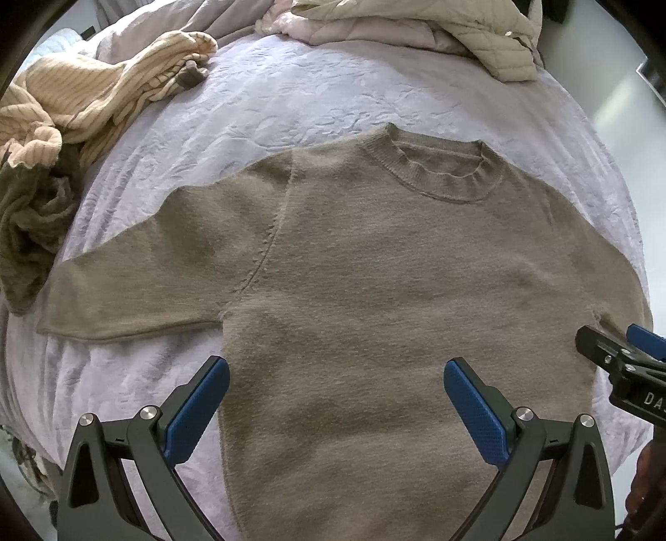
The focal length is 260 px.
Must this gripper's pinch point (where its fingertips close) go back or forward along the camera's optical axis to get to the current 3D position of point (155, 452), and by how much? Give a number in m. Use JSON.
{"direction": "back", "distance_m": 0.084}

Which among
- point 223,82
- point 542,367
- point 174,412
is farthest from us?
point 223,82

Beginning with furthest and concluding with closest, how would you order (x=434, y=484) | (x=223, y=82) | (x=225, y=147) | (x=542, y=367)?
(x=223, y=82)
(x=225, y=147)
(x=542, y=367)
(x=434, y=484)

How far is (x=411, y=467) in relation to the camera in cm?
16.5

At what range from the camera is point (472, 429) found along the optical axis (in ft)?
0.253

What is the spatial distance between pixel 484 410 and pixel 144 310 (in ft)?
0.935

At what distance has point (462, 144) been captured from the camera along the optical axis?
25.0cm

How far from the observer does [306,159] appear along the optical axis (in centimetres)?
24.5

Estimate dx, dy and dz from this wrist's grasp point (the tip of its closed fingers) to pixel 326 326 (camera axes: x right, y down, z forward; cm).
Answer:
(-0.6, -0.2, 6.3)

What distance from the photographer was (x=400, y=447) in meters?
0.172

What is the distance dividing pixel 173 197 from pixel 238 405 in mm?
209

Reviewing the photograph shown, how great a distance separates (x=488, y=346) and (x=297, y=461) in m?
0.188

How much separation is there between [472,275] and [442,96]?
0.879 feet

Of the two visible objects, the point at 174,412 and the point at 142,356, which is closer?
the point at 174,412

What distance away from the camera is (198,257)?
21.7cm

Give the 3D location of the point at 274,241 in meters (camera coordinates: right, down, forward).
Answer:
(-0.052, -0.036, 0.218)

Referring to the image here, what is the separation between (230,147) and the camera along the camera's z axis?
25.8 cm

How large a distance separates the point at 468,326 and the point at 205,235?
0.821 feet

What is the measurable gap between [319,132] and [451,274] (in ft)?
0.683

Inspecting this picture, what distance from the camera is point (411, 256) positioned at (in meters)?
0.217

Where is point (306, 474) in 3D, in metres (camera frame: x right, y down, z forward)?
(-0.023, 0.156, 0.167)

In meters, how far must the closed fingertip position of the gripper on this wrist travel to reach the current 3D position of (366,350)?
0.065

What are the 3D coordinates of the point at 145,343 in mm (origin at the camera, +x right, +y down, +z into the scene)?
(-189, 61, 201)

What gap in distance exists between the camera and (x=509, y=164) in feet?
0.782

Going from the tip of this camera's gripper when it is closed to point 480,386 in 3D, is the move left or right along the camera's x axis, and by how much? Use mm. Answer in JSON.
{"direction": "right", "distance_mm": 56}

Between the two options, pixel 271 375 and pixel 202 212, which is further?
pixel 202 212
